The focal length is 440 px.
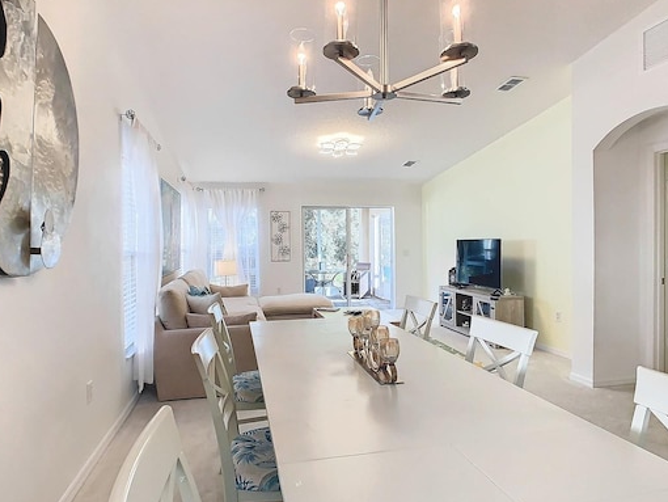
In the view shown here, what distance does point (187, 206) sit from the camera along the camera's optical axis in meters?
6.71

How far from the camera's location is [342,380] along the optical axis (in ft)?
5.10

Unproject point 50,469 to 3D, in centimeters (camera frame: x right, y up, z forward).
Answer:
(-125, -96, 186)

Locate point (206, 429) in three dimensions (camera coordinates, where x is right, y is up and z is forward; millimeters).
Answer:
(-864, -1201, 2890)

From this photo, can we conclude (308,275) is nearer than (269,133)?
No

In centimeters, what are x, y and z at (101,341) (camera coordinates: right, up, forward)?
(-143, -55, 261)

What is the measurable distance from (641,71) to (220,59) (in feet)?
10.5

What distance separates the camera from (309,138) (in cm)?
548

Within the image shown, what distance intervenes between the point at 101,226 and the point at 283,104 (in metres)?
2.44

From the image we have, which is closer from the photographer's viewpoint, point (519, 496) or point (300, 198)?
point (519, 496)

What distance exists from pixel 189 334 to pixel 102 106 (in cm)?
181

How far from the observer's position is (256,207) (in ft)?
25.0

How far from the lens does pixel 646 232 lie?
3879 mm

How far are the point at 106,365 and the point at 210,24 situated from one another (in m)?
2.45

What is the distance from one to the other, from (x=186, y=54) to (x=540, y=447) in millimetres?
3592

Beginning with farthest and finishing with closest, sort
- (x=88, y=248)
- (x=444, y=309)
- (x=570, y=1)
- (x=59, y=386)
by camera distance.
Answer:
(x=444, y=309)
(x=570, y=1)
(x=88, y=248)
(x=59, y=386)

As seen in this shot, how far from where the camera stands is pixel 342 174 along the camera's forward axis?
24.4 ft

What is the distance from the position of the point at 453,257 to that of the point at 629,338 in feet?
10.6

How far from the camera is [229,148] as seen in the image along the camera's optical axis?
5783 mm

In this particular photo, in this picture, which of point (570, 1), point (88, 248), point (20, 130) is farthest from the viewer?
point (570, 1)

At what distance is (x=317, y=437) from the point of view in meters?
1.09

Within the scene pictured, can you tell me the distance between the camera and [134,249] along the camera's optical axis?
11.5 ft

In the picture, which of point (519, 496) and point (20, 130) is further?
point (20, 130)
